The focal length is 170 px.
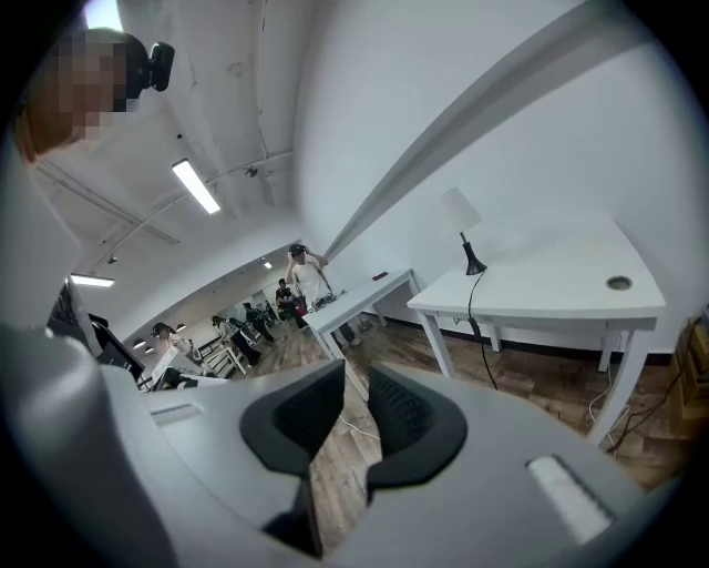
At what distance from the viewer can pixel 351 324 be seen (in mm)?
2987

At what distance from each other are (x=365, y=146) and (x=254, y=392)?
139.2 cm

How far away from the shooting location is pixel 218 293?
12.733 feet

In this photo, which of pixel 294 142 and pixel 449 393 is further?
pixel 294 142

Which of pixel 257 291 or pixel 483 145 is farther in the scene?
pixel 257 291

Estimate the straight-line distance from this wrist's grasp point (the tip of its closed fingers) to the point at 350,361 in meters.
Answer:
2.02

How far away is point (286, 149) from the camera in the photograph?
6.653 ft

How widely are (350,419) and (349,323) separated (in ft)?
6.85

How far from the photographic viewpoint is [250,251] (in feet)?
10.41

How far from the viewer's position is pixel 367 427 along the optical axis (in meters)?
0.93

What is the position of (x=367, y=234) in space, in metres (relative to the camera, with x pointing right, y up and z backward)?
(0.106, 0.500, -1.852)

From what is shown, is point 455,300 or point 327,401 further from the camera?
point 455,300

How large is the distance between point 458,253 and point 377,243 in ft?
3.01

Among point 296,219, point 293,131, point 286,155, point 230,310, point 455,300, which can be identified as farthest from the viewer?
point 230,310

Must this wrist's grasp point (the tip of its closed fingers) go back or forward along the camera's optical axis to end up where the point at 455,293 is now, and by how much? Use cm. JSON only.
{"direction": "forward", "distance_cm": 46.2}

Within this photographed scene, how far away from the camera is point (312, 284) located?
2.06m

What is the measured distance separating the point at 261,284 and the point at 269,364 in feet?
7.51

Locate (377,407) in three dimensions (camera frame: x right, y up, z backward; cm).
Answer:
(1.1, -7.6, -8.4)

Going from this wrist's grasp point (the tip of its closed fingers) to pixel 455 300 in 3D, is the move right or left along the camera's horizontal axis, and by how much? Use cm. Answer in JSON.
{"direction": "right", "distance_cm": 34.4}

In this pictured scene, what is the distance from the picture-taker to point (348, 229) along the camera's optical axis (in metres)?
2.02

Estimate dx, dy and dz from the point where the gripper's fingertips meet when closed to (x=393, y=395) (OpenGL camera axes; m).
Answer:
(0.025, -0.005, 0.034)

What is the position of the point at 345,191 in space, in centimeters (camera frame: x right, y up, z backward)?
(-12.6, 85.8, -153.1)

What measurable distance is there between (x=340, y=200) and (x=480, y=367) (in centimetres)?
192.8

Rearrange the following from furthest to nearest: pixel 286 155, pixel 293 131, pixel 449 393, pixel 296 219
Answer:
pixel 296 219 > pixel 286 155 > pixel 293 131 > pixel 449 393

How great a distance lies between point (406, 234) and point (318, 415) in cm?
141.3

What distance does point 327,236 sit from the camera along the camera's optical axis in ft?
8.40

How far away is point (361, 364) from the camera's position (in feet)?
5.69
